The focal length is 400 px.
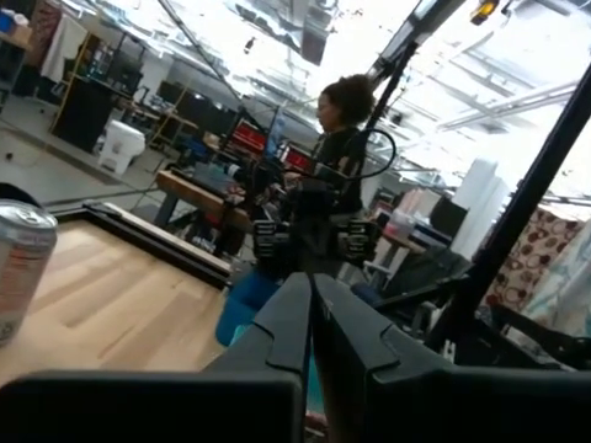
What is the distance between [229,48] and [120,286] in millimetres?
5218

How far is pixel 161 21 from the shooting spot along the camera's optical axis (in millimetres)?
5116

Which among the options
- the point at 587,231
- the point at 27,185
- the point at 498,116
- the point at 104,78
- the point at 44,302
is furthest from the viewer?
the point at 104,78

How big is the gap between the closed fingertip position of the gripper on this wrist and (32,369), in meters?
0.363

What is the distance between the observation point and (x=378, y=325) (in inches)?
2.94

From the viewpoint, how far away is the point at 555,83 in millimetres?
3866

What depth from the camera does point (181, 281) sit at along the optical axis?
2.325 ft

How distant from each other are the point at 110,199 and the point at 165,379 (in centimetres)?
441.8

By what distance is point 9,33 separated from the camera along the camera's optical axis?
4.253 meters

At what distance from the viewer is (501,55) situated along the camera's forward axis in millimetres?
3891

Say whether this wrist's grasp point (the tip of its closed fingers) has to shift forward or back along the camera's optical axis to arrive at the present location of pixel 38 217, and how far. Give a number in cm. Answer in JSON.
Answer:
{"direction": "forward", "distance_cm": 24.3}

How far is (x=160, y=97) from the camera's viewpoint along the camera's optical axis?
5.326 meters

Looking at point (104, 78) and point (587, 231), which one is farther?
point (104, 78)

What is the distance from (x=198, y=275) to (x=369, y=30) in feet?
14.063

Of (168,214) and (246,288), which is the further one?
(168,214)

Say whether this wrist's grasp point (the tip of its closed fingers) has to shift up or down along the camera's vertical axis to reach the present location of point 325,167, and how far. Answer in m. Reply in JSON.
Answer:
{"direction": "up", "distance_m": 0.110}

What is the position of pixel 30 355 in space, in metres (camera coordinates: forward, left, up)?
(0.362, 0.252, -0.127)

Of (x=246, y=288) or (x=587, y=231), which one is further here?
(x=587, y=231)

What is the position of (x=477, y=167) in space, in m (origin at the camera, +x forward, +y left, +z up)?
(4.819, -2.146, 0.634)

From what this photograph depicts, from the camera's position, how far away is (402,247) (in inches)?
162.20

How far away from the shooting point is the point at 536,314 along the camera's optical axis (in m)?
3.031

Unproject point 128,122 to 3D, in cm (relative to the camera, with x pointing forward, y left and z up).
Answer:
(536.0, 228.9, 135.7)

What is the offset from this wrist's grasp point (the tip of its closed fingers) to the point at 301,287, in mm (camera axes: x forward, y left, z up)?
(-16, 4, 5)

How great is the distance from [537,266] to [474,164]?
6.150ft

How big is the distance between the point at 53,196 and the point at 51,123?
8.811 feet

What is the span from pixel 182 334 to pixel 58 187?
3.702 m

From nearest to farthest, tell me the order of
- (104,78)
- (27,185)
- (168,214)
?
(168,214) → (27,185) → (104,78)
